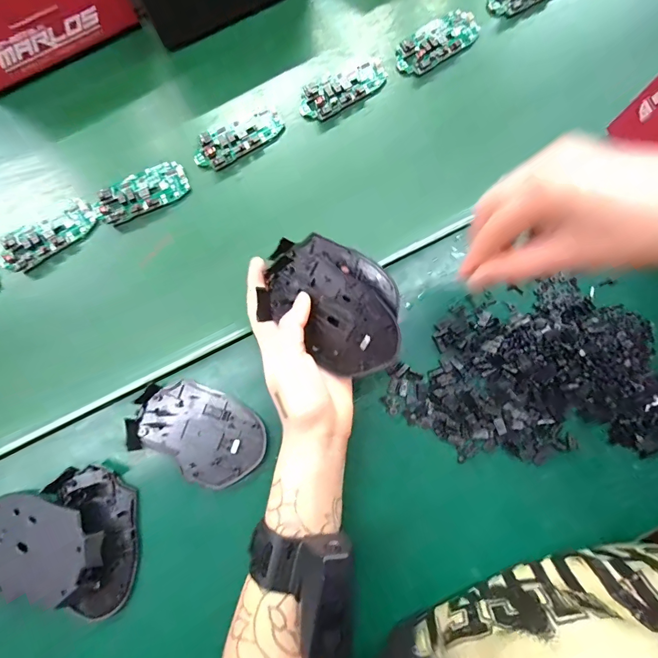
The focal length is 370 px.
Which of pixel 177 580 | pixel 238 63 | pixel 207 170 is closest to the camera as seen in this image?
pixel 177 580

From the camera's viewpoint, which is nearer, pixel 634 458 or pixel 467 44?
pixel 634 458

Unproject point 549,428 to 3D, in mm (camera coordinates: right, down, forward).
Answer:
(188, 85, 317)

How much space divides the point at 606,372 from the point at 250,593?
33.0cm

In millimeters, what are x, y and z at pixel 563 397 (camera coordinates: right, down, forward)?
(202, 59, 319)

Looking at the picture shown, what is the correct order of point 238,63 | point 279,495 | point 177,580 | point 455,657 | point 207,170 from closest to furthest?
point 455,657
point 279,495
point 177,580
point 207,170
point 238,63

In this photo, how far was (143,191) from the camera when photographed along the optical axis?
376mm

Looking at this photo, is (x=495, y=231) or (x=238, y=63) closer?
(x=495, y=231)

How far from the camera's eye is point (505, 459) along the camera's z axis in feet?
1.033

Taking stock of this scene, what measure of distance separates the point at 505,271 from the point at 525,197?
0.047 meters

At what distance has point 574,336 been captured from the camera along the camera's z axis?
32.3cm

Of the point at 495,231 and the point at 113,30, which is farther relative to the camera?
the point at 113,30

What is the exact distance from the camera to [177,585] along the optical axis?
0.308 metres

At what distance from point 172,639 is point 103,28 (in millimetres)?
601

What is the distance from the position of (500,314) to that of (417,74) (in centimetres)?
27.5

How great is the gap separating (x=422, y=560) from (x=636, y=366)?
244 mm

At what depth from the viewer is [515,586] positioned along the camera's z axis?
24.4 centimetres

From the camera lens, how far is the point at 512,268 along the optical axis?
23.1cm

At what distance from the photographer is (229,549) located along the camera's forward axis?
0.312 meters

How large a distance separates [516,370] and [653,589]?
0.159 metres

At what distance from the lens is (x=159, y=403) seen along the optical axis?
32.9cm

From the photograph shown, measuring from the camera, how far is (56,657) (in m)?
0.296

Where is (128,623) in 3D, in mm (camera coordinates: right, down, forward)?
(-162, 238, 301)
